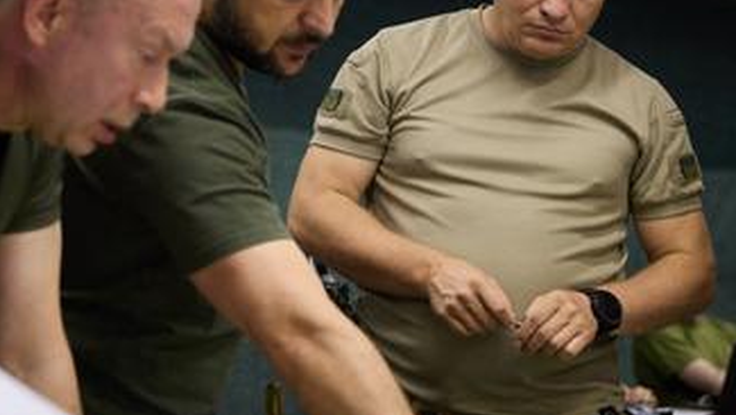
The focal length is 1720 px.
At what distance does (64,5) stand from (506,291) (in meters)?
1.20

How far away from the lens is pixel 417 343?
8.31 feet

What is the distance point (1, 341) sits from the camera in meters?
1.78

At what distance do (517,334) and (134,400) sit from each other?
65cm

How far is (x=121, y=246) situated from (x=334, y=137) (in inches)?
28.9

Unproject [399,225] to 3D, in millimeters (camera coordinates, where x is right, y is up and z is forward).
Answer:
(48, -27, 2601)

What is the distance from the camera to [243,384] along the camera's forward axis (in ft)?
22.7

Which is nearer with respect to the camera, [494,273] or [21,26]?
[21,26]

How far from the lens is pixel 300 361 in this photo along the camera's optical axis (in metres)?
1.80

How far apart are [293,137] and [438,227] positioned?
458 centimetres

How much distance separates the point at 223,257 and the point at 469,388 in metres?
0.81

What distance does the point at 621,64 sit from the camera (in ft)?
8.90

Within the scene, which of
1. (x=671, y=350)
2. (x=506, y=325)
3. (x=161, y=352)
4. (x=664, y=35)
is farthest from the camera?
(x=664, y=35)

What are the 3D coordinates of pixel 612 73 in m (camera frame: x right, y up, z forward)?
(0.38, 0.21, 2.69)

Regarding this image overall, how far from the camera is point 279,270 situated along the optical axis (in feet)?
5.92

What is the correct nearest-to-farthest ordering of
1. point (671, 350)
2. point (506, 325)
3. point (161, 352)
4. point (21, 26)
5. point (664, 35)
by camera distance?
point (21, 26) → point (161, 352) → point (506, 325) → point (671, 350) → point (664, 35)

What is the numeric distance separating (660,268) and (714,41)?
7171 mm

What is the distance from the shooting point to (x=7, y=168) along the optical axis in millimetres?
1655

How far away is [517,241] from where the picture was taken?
2.58 meters

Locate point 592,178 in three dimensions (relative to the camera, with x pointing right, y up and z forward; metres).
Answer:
(0.34, 0.04, 2.60)

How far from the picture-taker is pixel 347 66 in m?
2.64

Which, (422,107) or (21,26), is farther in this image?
(422,107)

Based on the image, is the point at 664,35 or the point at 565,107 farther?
the point at 664,35
